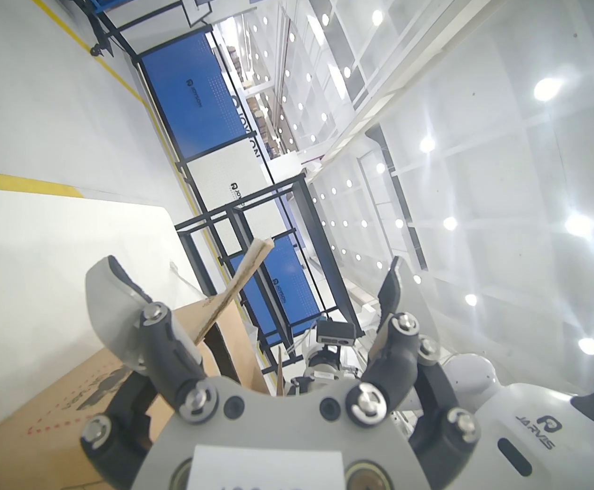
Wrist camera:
Input: Between the spot at pixel (474, 178) and the spot at pixel (114, 31), what's closest to the camera?
Output: The closer one is the spot at pixel (114, 31).
Input: How far is the spot at pixel (518, 250) from where the picture was taken?
Output: It's 13.6 ft away.
Input: How much farther than the spot at pixel (215, 463) is the spot at pixel (164, 42) from the camera?
Output: Around 8.4 ft deeper.
Input: How much distance separates the camera from the spot at pixel (485, 194)?
Output: Close to 14.2 ft.
Input: Let me check the distance from the spot at pixel (164, 42) to the spot at pixel (215, 463).
Output: About 13.1 ft.
Input: At what distance from the camera does the spot at pixel (368, 235) appear?
Output: That's 22.7 ft.
Input: Distance, the spot at pixel (485, 194) to the spot at pixel (368, 235)?
Output: Around 9.9 ft.
Input: What's the straight distance from the spot at pixel (114, 31) over to the spot at pixel (518, 250)?
Output: The distance is about 22.1 ft.
